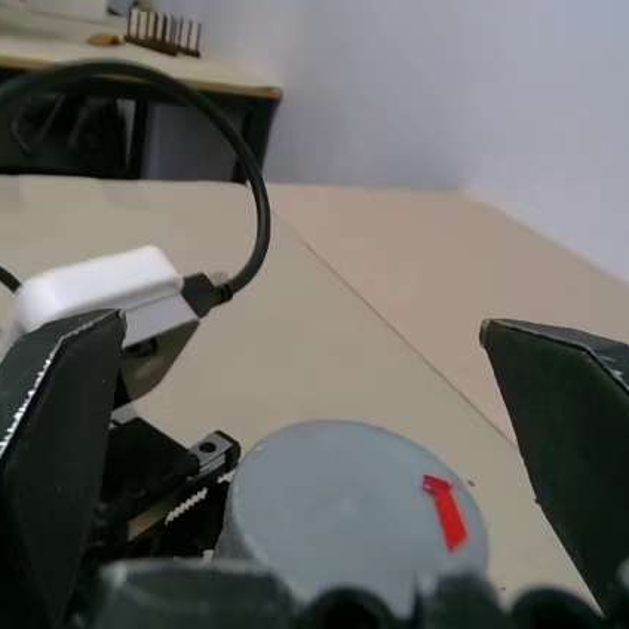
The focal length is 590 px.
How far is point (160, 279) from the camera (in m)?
0.164
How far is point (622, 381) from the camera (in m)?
0.070
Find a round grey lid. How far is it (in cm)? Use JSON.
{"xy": [330, 509], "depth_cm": 11.5}
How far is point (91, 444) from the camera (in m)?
0.083
